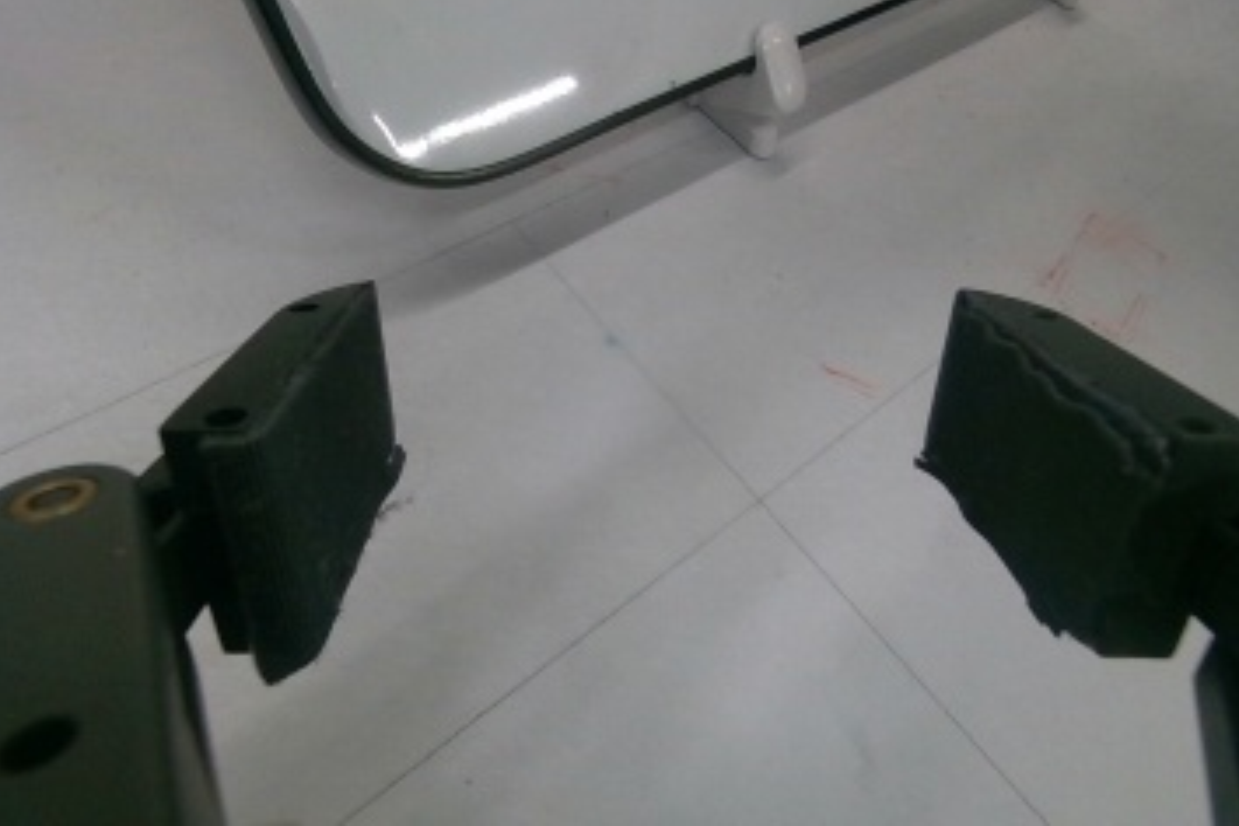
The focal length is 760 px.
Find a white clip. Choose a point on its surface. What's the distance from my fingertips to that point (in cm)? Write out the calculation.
Where the fingertips would meet: at (649, 373), depth ≈ 10.8 cm
White clip: at (747, 106), depth ≈ 20.5 cm
Forward = object depth − fingertip depth = 20.5 − 10.8 = 9.7 cm
Right of the fingertips ≈ 3.1 cm
Down from the fingertips ≈ -7.7 cm
Distance = √(forward² + right² + down²) = √(9.7² + 3.1² + (-7.7)²) = 12.8 cm
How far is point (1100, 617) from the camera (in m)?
0.08
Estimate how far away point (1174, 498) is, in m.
0.07
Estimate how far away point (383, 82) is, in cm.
14.4
